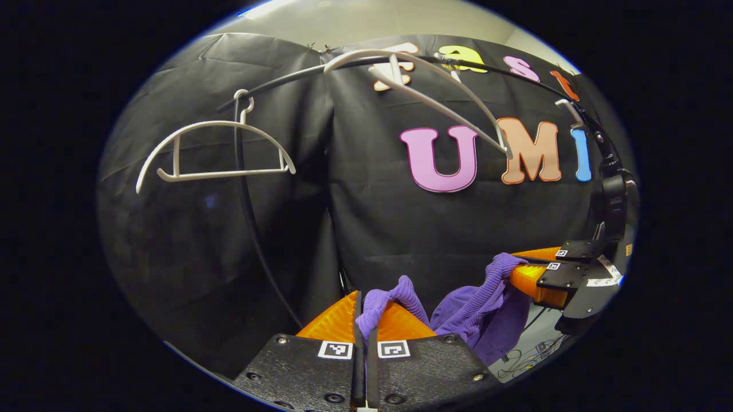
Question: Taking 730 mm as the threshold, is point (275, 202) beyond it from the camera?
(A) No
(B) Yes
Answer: (A)

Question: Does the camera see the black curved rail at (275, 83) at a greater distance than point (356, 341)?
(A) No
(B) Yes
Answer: (B)

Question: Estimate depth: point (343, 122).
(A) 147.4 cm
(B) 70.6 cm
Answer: (B)

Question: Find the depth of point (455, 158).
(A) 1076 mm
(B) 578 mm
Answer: (B)

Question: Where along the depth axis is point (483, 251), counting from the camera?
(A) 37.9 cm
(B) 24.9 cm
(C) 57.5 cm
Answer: (C)

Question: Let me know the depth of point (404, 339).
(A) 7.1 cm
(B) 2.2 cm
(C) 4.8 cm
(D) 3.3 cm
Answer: (A)

